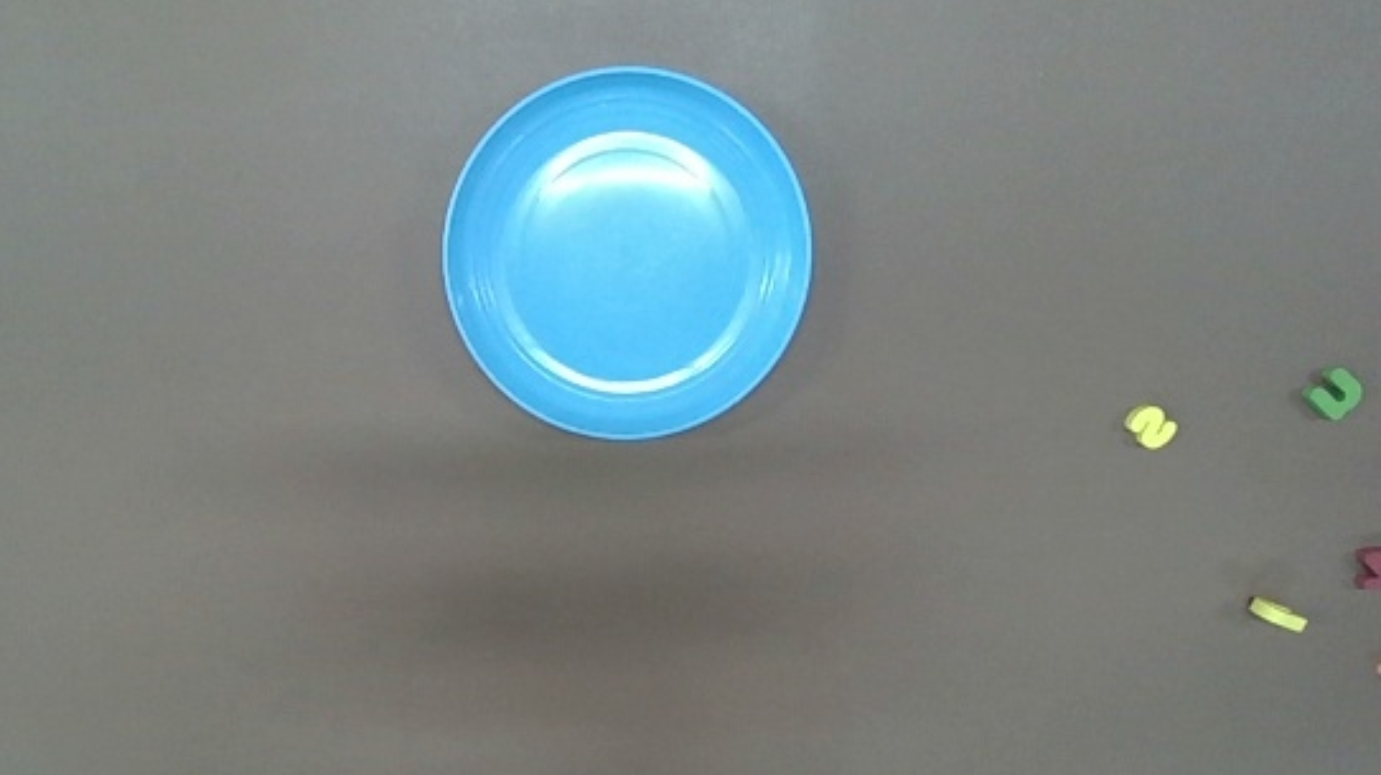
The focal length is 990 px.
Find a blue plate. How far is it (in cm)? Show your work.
Pixel: (626, 240)
Endpoints: (626, 69), (626, 438)
Span in pixels = 438 - 69 = 369 px
True span ~ 19.6 cm
Depth = focal length * true span / span in pixels = 990 * 19.6 / 369 = 52.6 cm
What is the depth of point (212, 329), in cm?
56.8
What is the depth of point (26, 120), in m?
0.55
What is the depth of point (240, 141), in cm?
54.4
